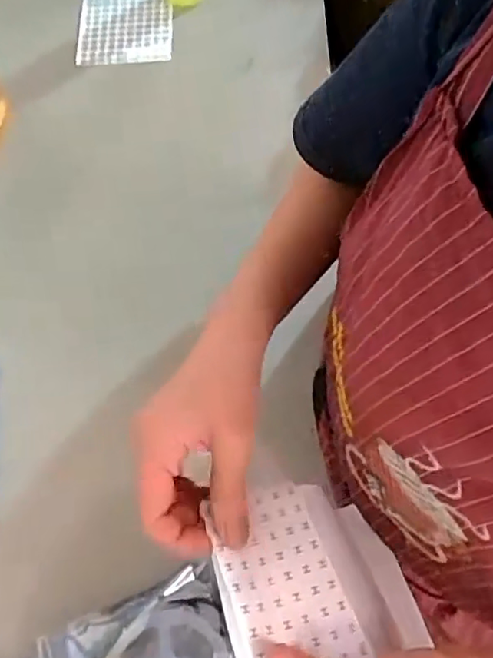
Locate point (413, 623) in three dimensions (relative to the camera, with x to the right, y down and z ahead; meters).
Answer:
(0.105, 0.183, 0.366)

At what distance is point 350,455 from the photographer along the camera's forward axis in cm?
36.4

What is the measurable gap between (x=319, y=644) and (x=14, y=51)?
922 mm

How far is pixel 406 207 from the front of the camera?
0.273 metres

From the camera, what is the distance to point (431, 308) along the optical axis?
0.863 feet

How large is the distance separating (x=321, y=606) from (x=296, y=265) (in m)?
0.228

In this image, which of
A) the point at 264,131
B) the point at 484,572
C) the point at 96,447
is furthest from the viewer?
the point at 264,131

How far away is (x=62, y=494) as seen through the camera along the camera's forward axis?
0.502 m

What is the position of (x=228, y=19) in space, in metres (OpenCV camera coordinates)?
(-0.026, -0.452, 0.760)

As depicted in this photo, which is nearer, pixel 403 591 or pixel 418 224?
pixel 418 224

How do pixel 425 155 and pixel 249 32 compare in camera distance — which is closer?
pixel 425 155

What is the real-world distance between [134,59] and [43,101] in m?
0.128

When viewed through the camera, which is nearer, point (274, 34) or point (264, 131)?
point (264, 131)

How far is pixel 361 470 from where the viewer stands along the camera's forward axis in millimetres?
359

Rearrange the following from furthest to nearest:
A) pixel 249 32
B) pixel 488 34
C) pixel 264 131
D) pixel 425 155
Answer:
pixel 249 32
pixel 264 131
pixel 425 155
pixel 488 34

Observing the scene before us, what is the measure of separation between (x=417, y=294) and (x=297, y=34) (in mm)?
700

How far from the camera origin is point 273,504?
0.369 meters

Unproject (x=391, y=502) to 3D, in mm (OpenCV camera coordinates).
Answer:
(88, 103, 346)

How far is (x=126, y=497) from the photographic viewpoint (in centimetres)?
50.9

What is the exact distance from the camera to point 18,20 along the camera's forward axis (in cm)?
81.9

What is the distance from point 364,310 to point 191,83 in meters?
0.548

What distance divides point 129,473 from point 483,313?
1.210ft

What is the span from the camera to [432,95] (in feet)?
0.835
